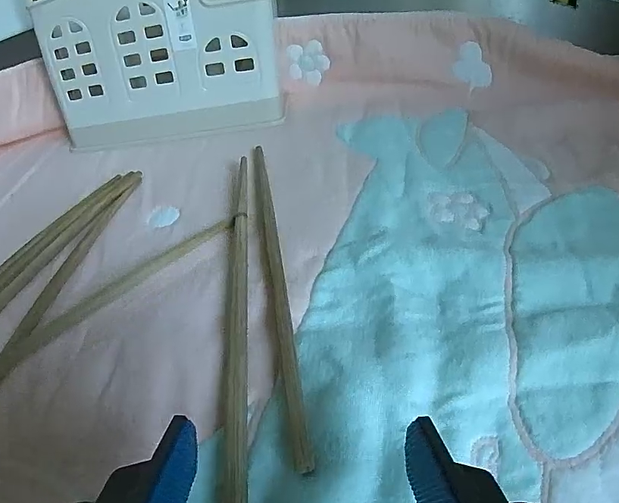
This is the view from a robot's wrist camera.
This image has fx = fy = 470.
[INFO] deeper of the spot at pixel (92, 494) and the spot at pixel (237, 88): the spot at pixel (237, 88)
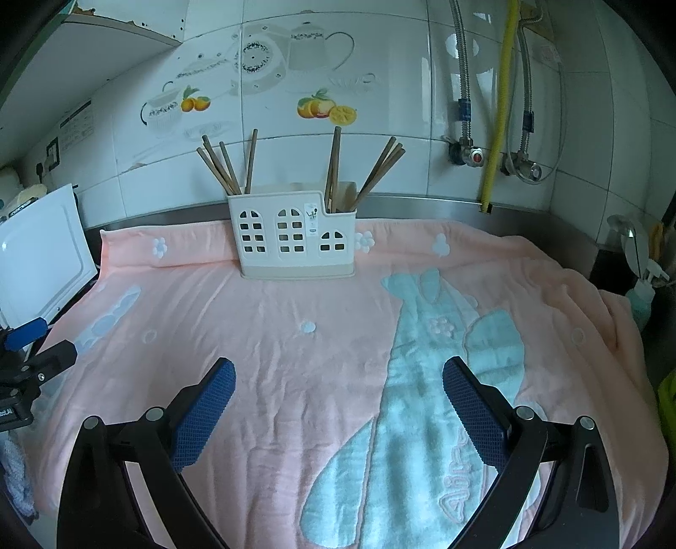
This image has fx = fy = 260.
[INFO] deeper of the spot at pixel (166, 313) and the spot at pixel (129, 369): the spot at pixel (166, 313)
